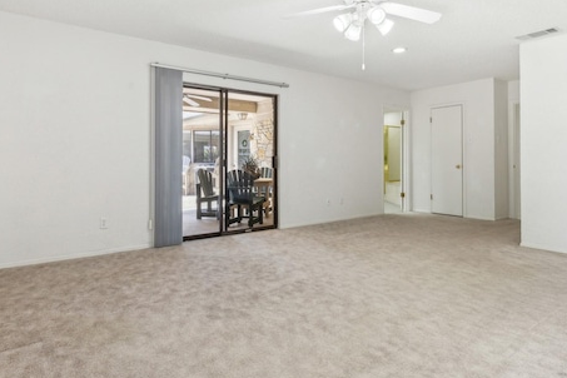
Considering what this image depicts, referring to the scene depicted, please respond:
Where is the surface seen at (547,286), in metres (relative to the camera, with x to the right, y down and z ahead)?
(2.21, 0.80, 3.10)

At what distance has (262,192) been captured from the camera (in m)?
5.90

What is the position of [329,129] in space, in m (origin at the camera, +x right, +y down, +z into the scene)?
(0.79, -1.02, 6.14)

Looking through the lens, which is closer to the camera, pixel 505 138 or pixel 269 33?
pixel 269 33

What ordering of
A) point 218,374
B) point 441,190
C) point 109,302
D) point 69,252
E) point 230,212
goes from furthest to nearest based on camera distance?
point 441,190 → point 230,212 → point 69,252 → point 109,302 → point 218,374

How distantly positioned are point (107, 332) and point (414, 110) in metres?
6.78

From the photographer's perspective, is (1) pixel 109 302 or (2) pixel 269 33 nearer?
(1) pixel 109 302

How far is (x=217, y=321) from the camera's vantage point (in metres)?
2.49

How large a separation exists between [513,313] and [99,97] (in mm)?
4344

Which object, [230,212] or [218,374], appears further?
[230,212]

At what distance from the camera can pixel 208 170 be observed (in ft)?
17.2

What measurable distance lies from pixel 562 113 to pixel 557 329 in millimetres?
2841

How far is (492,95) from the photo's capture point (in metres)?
6.13

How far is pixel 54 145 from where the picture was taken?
3.81 meters

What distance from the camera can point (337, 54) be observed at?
485cm

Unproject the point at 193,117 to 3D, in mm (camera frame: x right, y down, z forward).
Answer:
(-1220, -987, 4916)

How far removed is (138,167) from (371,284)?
2927 millimetres

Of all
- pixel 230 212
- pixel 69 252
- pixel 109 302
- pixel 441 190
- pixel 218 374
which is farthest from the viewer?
pixel 441 190

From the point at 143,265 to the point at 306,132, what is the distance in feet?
10.6

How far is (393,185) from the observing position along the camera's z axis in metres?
9.06

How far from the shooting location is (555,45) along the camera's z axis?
4015 millimetres

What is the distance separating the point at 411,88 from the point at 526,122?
3022mm

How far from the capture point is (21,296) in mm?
2927
